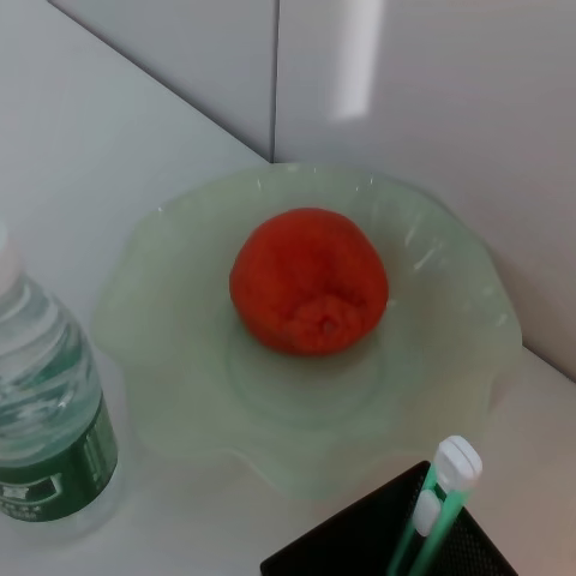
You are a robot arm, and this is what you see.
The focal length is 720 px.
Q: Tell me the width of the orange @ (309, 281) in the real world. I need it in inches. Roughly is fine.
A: 3 in wide.
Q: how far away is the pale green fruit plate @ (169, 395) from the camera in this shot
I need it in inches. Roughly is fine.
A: About 16 in from the camera.
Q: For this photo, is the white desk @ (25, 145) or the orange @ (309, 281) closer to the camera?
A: I'd say the orange.
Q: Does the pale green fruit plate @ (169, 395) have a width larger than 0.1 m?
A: yes
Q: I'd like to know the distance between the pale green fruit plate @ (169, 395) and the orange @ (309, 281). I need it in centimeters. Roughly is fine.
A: Approximately 10 cm.
